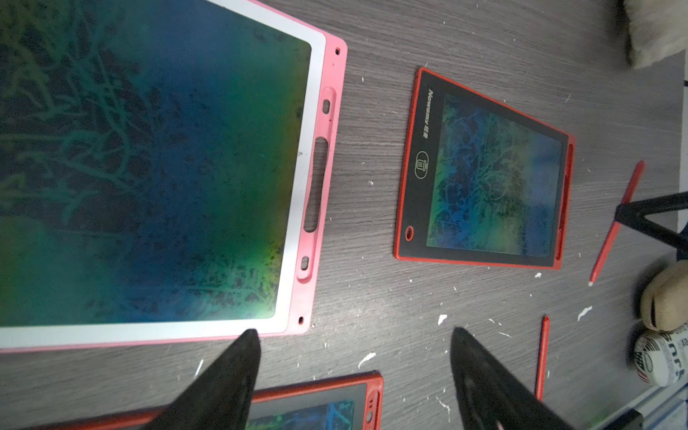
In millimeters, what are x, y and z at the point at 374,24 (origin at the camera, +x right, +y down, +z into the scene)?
(20, -126, 175)

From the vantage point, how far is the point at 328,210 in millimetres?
167

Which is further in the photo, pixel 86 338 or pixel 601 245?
pixel 601 245

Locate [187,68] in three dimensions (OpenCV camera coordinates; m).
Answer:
(-0.087, -0.072, 0.130)

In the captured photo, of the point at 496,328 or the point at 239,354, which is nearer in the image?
the point at 239,354

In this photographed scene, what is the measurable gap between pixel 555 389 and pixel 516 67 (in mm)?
342

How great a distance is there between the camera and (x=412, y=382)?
7.90 inches

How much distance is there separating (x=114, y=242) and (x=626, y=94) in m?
0.56

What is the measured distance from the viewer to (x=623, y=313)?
34.0 cm

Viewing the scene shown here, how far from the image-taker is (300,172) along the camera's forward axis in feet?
0.51

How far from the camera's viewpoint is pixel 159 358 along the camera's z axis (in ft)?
0.44

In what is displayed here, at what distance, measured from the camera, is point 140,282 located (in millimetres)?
126

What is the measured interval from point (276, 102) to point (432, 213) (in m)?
0.14

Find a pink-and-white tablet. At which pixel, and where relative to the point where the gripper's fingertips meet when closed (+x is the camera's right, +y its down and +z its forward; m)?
[149,167], offset (-0.104, -0.071, 0.030)

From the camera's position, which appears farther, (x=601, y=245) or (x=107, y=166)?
(x=601, y=245)

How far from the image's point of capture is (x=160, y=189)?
0.13 m

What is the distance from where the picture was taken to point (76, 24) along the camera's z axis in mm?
113

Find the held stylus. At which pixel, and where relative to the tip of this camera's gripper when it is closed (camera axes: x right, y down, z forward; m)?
[609, 239], offset (0.337, -0.014, 0.212)

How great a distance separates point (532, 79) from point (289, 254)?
0.949 ft
